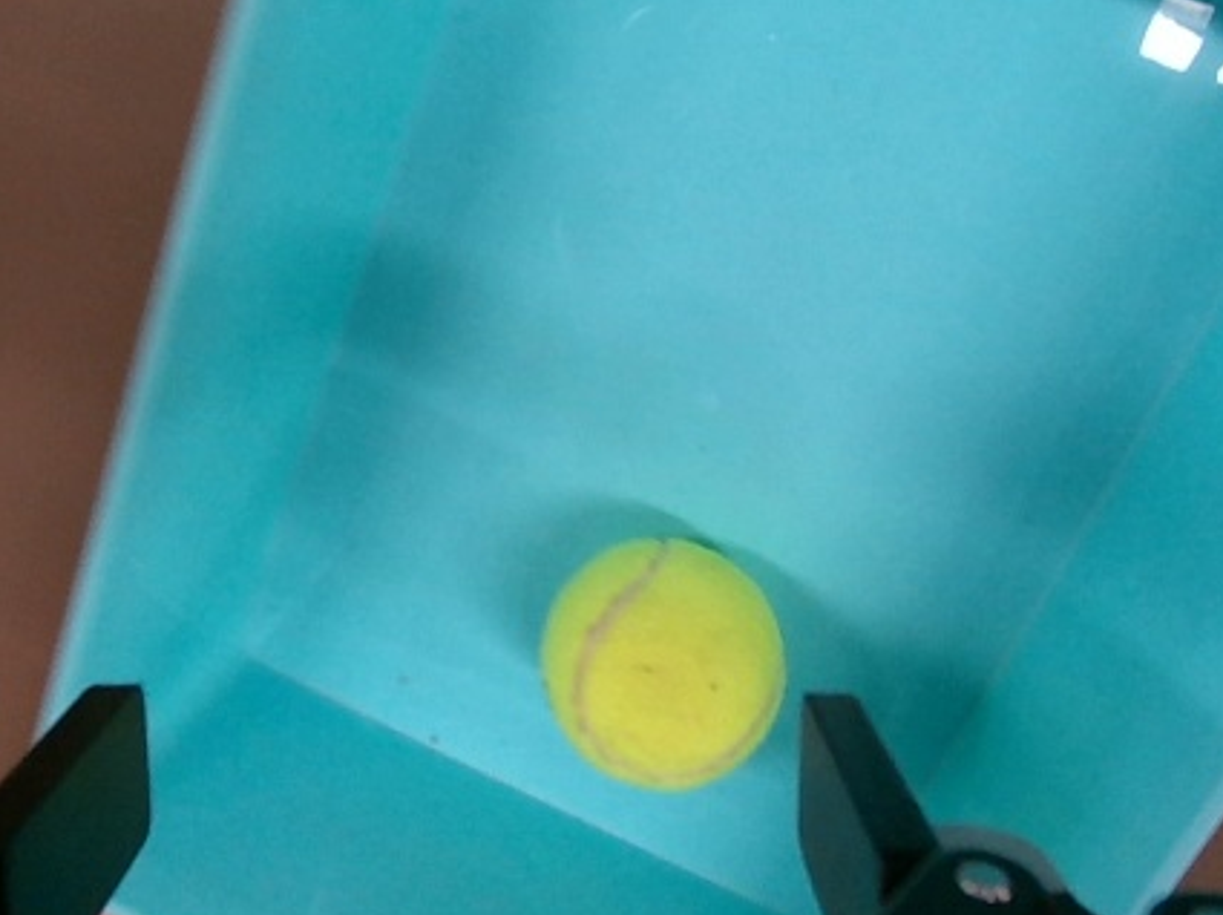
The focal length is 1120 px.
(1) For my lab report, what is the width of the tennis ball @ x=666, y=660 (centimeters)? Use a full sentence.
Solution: The width across the tennis ball @ x=666, y=660 works out to 6.5 centimeters.
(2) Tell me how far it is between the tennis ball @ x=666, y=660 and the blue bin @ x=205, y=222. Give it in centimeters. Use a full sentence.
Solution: The tennis ball @ x=666, y=660 and the blue bin @ x=205, y=222 are 15.9 centimeters apart.
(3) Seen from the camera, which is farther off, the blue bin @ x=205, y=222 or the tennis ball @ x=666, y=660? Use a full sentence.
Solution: When the blue bin @ x=205, y=222 and the tennis ball @ x=666, y=660 are compared by camera distance, the farther is the tennis ball.
